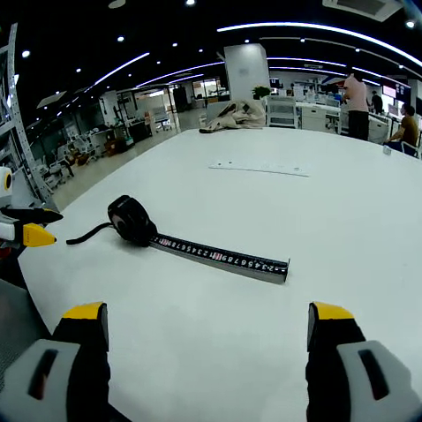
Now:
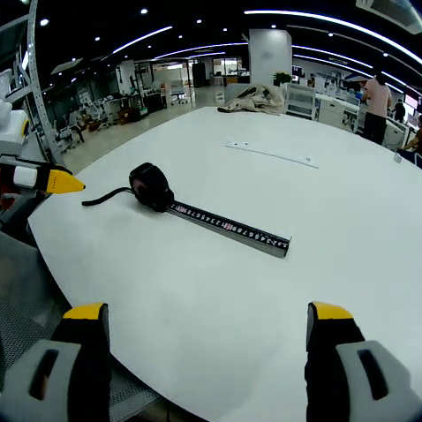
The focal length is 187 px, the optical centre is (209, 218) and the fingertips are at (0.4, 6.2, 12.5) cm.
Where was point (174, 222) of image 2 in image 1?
[159, 257]
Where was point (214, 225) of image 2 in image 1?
[201, 257]
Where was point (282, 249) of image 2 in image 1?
[280, 274]
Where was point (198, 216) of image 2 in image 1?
[183, 248]
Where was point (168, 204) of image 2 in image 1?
[151, 238]
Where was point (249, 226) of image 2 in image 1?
[240, 253]
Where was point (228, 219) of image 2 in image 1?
[216, 248]
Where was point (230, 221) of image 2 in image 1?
[219, 250]
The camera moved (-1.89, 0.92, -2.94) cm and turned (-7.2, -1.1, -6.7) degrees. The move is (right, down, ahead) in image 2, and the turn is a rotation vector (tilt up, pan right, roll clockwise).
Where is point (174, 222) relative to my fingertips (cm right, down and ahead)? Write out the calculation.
Match in image 1: (159, 257)
Lens distortion: too large to triangulate
Depth by eye: about 33.6 cm
Right of the camera: about -6.3 cm
Down from the camera: about 0.9 cm
From the fingertips = (right, down, depth) - fingertips = (-6.3, 0.9, 33.6) - (0.4, 6.2, 12.5) = (-6.7, -5.3, 21.1) cm
If I closed now, would that point be between the fingertips? no
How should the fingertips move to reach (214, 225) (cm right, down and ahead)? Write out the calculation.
Match in image 1: (201, 257)
Lens distortion: small
With the camera's turn undone = (201, 257) rotated by (7.2, 1.1, 6.7) degrees = (202, 232)
Shift in x = 202 - 214 = -12 px
Pixels from centre = 202 - 209 = -7 px
Depth = (focal length * move right - pixels from centre * move ahead) / shift = (187 * (-1.89) - (-7) * (-2.94)) / (-12) = (-353.43 - 20.58) / (-12) = -374.01 / (-12) = 31.2 cm
Right of the camera = (x - centre x) * depth / focal length = (214 - 209) * 31.2 / 187 = 0.8 cm
Down from the camera = (y - centre y) * depth / focal length = (225 - 218) * 31.2 / 187 = 1.2 cm
From the fingertips = (right, down, depth) - fingertips = (0.8, 1.2, 31.2) - (0.4, 6.2, 12.5) = (0.4, -5.0, 18.7) cm
If I closed now, would that point be between the fingertips? no
